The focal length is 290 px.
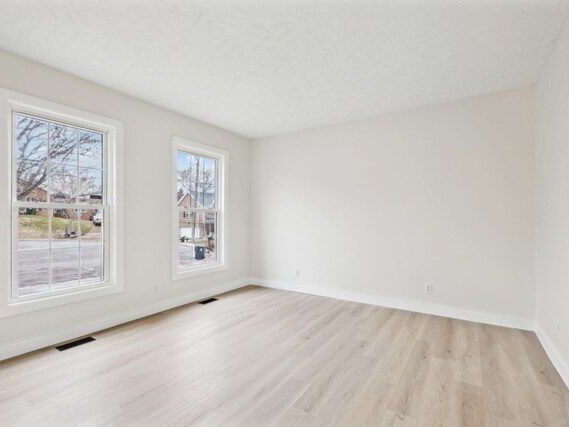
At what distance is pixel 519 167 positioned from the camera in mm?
3097

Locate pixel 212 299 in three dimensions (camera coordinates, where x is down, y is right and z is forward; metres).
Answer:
(1.28, -1.07, 4.36)

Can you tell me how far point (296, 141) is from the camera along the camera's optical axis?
191 inches

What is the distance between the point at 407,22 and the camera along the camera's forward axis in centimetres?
210

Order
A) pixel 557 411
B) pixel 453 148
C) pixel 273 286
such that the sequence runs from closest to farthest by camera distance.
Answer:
1. pixel 557 411
2. pixel 453 148
3. pixel 273 286

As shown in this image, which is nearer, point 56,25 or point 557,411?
point 557,411

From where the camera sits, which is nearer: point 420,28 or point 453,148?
point 420,28

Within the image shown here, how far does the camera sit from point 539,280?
288cm

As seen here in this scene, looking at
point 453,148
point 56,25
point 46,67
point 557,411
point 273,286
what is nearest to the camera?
point 557,411

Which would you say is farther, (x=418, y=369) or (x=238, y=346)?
(x=238, y=346)

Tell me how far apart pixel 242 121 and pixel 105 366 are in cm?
337

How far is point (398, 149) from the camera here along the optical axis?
387cm

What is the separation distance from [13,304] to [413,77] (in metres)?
4.32

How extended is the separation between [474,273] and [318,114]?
112 inches

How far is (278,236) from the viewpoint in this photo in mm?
5051

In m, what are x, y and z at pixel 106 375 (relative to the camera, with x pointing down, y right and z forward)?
(1.25, -1.37, 2.29)

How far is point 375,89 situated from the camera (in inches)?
127

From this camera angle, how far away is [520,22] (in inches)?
81.7

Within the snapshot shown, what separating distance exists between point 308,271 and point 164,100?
10.4 ft

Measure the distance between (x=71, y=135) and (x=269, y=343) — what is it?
2967mm

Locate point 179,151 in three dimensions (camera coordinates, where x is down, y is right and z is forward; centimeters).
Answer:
(-89, -151, 423)

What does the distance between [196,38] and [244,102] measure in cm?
129

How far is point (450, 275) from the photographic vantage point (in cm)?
350
